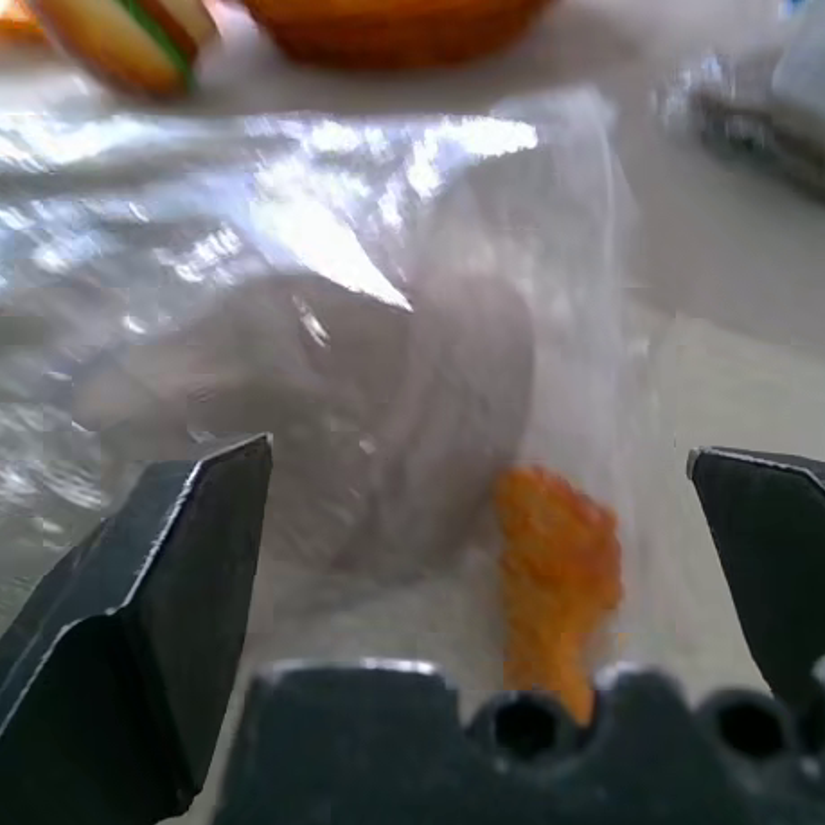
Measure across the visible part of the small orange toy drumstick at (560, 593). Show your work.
Physical size ≈ 2.5 cm
Edges: (504, 596), (621, 591)
Size in pixels = √((621 − 504)² + (596 − 591)²) = 117 px
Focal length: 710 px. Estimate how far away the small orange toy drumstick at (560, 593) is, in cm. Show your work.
Distance = focal length × physical size ÷ size in pixels = 710 × 2.5 ÷ 117 = 15.2 cm
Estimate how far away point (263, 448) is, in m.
0.098
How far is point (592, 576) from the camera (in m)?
0.151
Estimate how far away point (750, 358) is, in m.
0.209
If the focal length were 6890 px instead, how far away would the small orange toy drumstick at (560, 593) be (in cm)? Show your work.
Distance = focal length × physical size ÷ size in pixels = 6890 × 2.5 ÷ 117 = 147.2 cm
